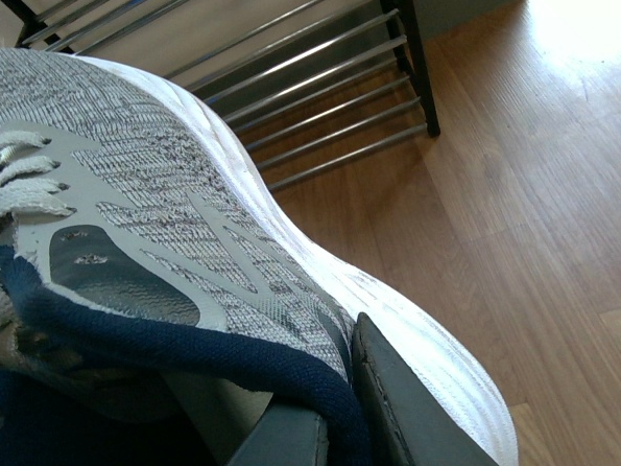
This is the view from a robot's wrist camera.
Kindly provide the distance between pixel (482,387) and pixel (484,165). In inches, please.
~20.9 inches.
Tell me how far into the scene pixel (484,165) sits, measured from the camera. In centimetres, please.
~59.1 centimetres.
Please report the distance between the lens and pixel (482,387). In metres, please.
~0.118 metres.
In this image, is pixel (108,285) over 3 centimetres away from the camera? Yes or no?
Yes.
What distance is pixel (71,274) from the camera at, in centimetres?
~7.6 centimetres.
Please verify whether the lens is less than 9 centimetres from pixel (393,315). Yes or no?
No.
